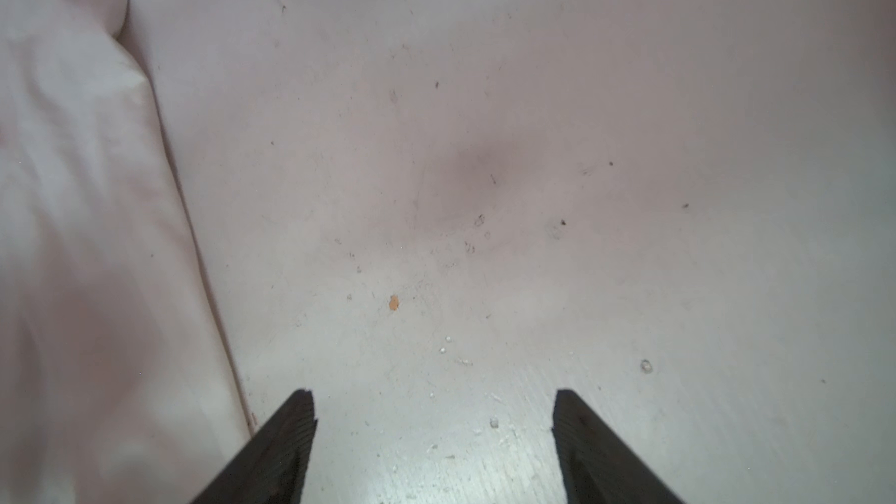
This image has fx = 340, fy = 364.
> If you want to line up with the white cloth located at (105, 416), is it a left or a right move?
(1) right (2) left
2
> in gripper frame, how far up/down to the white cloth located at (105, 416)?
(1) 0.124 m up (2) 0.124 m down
2
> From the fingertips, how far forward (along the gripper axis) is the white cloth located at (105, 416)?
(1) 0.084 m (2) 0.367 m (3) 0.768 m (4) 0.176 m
1
